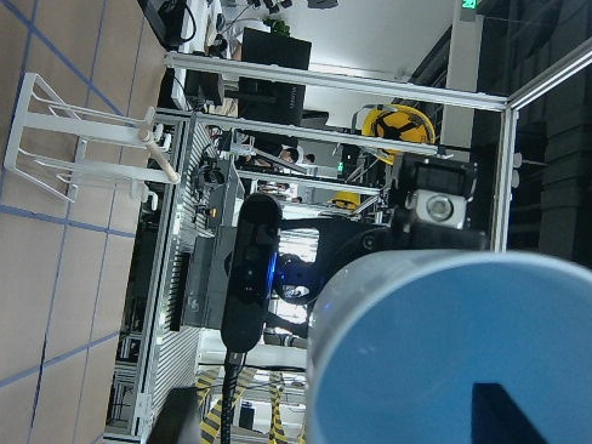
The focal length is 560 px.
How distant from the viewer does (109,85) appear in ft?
3.465

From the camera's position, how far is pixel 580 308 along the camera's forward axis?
7.04 inches

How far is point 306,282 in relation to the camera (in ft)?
0.993

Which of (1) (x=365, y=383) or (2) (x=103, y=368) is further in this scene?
(2) (x=103, y=368)

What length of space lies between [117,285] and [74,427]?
0.316 metres

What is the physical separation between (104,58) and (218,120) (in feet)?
3.423

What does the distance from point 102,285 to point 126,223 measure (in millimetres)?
172

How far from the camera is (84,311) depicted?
1.100m

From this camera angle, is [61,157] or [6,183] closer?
[6,183]

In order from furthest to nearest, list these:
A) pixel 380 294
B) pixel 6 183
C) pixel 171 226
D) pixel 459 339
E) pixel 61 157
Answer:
pixel 171 226, pixel 61 157, pixel 6 183, pixel 459 339, pixel 380 294

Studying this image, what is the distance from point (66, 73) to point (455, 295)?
32.39 inches

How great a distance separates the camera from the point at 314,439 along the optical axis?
173mm

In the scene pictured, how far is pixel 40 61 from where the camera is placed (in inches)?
30.10

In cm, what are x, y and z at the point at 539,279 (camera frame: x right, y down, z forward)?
(7.9, 1.9, 18.5)

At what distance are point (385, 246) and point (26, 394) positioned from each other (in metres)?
0.817

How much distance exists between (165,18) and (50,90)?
678 millimetres

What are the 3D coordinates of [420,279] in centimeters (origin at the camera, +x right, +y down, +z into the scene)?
(4.0, 1.8, 18.1)

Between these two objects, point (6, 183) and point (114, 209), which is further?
point (114, 209)

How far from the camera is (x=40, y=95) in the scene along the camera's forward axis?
2.549 ft

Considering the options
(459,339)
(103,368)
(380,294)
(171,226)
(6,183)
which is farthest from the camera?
(171,226)

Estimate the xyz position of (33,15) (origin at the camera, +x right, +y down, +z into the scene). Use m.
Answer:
(-0.343, -0.270, 0.723)

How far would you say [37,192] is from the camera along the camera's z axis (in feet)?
2.668

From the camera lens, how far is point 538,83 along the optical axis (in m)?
1.270
